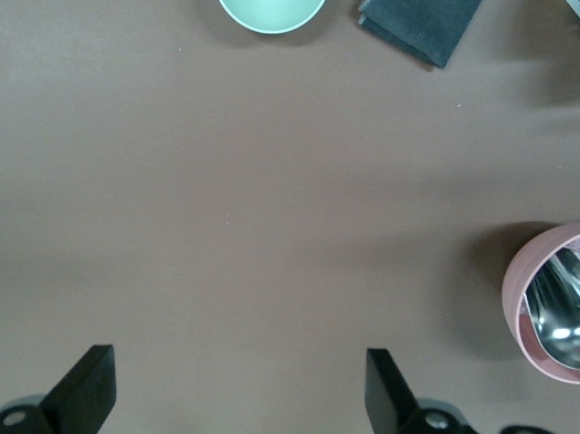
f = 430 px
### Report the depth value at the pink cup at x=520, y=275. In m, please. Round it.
It's about 0.50 metres away.

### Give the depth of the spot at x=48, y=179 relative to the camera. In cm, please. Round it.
Somewhere near 50 centimetres.

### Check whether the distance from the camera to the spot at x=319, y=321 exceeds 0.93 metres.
no

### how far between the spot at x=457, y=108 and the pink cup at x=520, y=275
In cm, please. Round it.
My estimate is 21 centimetres.

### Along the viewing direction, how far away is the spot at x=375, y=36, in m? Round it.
Maybe 0.48 metres.

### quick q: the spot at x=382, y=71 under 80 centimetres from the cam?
yes

